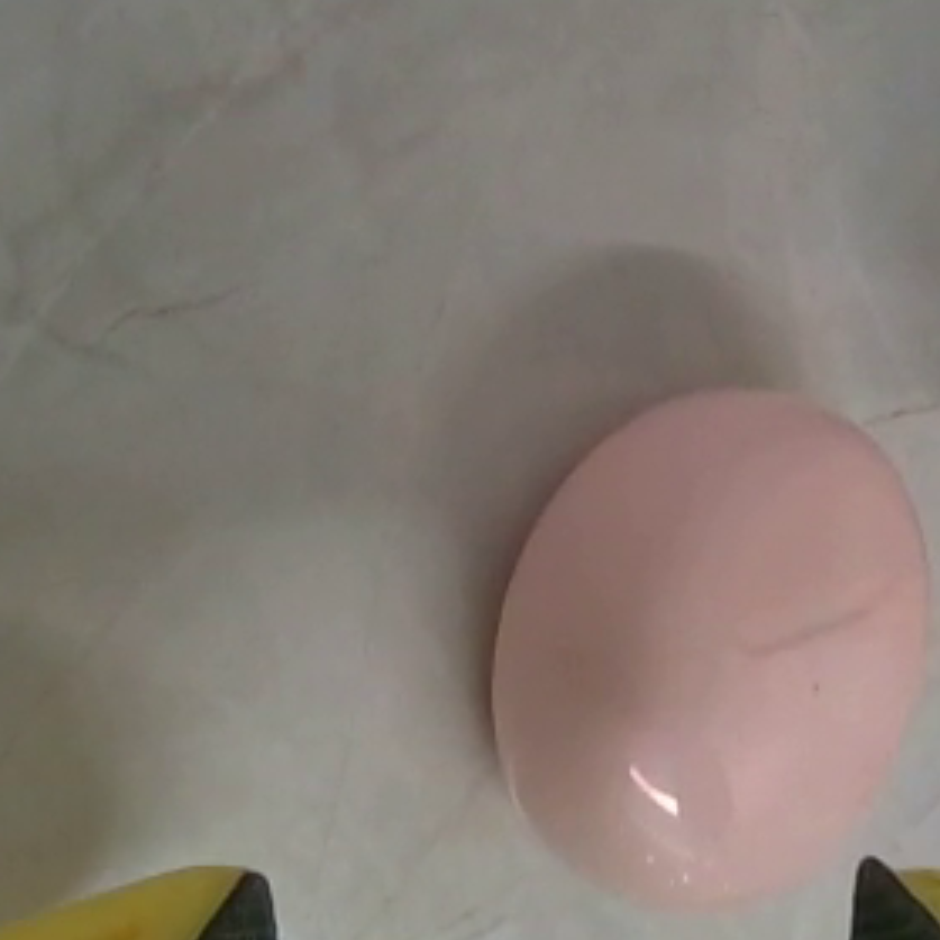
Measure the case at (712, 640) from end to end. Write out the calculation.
Actual span ≈ 4.7 cm
Edges: (617, 887), (805, 400)
Apparent span = √((805 − 617)² + (887 − 400)²) = 522 px
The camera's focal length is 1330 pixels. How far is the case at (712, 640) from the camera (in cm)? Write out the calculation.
Distance from the camera = focal length × actual span / apparent span = 1330 × 4.7 / 522 = 12.0 cm
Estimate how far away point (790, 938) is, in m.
0.162
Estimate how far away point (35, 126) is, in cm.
8.6
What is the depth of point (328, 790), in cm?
11.1
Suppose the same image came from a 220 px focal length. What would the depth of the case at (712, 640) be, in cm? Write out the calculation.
Distance from the camera = focal length × actual span / apparent span = 220 × 4.7 / 522 = 2.0 cm
